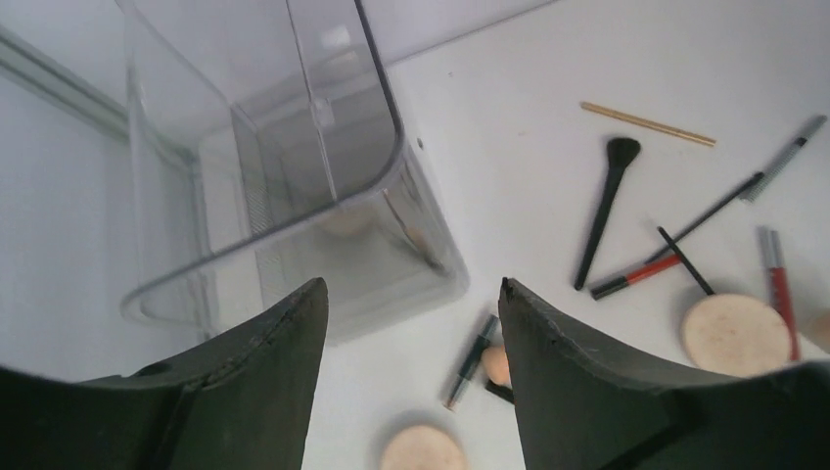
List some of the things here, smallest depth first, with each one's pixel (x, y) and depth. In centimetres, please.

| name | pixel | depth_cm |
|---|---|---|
| round beige pad | [731, 335] | 40.6 |
| red and silver pencil | [770, 240] | 43.6 |
| gray pen | [776, 166] | 45.5 |
| gray pen | [472, 360] | 45.6 |
| black makeup brush | [621, 152] | 48.9 |

